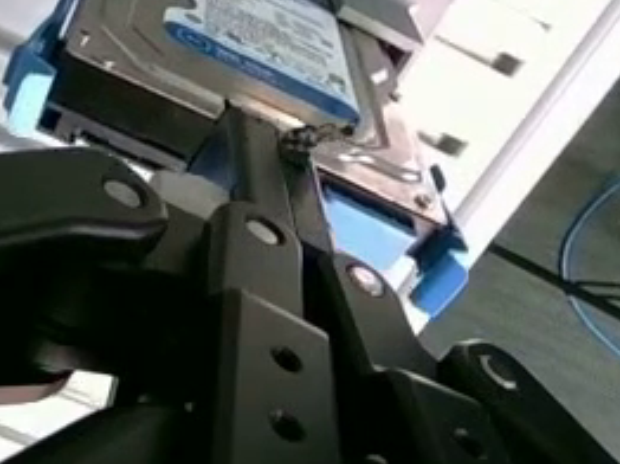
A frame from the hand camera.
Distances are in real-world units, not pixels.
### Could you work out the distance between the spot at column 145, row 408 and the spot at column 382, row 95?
20.4 centimeters.

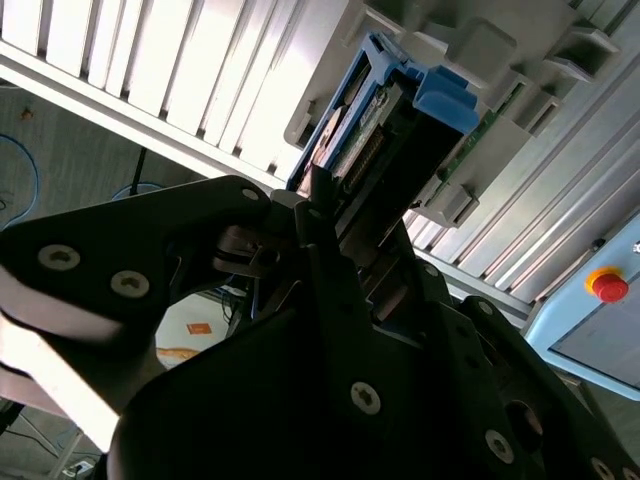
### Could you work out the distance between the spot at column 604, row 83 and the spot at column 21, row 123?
154.9 centimeters.

